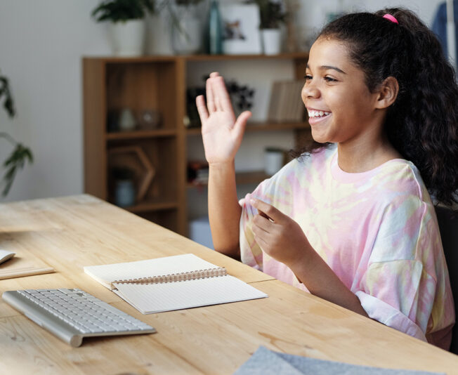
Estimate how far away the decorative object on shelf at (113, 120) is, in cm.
395.9
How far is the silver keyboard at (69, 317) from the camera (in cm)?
118.2
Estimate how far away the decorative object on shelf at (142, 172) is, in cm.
409.4
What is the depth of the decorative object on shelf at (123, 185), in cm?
390.8
